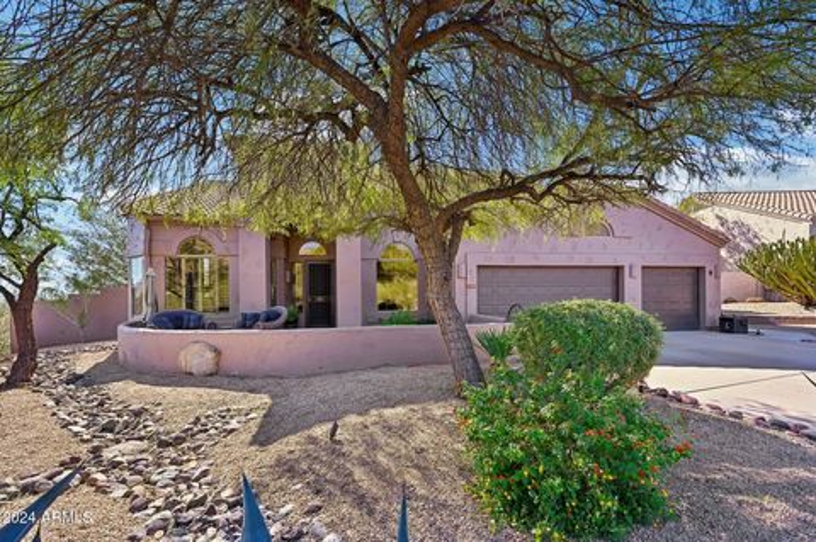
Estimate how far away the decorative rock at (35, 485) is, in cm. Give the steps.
Endpoints: (21, 487), (53, 483)
True span ~ 34.3 cm
Span in the image = sqrt((53 - 21)**2 + (487 - 483)**2) = 32 px
Focal length ~ 540 px
Distance from the camera = focal length * true span / span in the image = 540 * 34.3 / 32 = 578.8 cm
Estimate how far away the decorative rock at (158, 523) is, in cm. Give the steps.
Endpoints: (144, 527), (172, 517)
True span ~ 26.1 cm
Span in the image = sqrt((172 - 144)**2 + (527 - 517)**2) = 30 px
Distance from the camera = focal length * true span / span in the image = 540 * 26.1 / 30 = 469.8 cm
